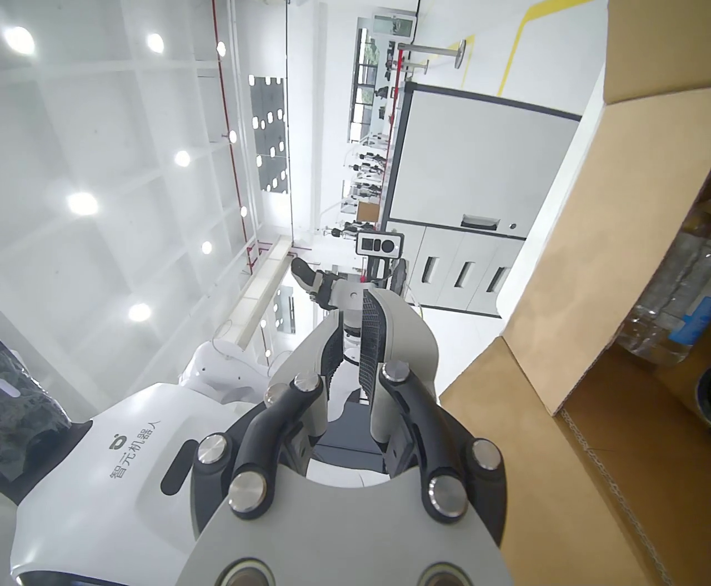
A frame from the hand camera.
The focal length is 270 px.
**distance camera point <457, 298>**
approximately 110.1 centimeters

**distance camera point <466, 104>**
approximately 67.2 centimeters

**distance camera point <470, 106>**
approximately 67.5 centimeters

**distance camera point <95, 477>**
approximately 29.8 centimeters

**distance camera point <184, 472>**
approximately 32.5 centimeters

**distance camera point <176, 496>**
approximately 30.3 centimeters

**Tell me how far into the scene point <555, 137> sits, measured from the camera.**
approximately 70.0 centimeters

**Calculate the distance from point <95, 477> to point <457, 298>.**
approximately 110.7 centimeters

